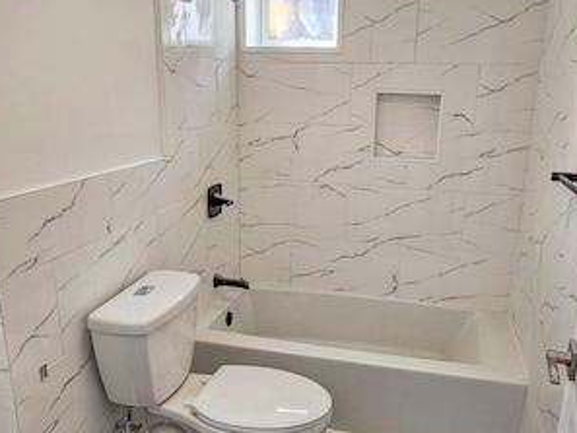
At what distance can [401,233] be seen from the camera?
2.65 meters

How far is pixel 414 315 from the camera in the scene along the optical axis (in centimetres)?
268

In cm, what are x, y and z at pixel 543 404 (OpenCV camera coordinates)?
(86, 63, 164)

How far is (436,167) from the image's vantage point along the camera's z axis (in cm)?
253

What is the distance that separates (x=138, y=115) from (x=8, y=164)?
0.57 meters

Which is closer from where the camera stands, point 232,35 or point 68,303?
point 68,303

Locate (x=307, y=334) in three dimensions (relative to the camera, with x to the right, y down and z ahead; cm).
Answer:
(12, 66, 283)

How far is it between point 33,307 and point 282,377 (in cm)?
84

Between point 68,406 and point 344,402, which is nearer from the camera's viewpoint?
point 68,406

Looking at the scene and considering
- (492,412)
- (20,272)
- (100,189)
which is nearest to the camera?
(20,272)

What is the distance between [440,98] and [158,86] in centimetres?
134

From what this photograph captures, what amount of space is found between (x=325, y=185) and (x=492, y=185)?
0.83 meters

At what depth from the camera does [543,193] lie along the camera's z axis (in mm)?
2000

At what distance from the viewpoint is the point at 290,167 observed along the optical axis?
271cm

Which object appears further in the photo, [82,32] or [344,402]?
[344,402]

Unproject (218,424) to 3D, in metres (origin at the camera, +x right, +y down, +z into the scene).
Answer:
(-0.21, 0.64, 1.57)

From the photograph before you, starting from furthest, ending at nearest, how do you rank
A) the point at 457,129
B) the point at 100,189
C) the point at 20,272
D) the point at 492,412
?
the point at 457,129 → the point at 492,412 → the point at 100,189 → the point at 20,272

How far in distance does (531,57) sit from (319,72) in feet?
3.21

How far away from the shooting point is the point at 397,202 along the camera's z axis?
8.61ft

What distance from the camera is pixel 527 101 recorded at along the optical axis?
2329mm

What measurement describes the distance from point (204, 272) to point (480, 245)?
1369 millimetres

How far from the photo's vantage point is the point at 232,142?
8.66 feet

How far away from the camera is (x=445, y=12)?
7.72 feet
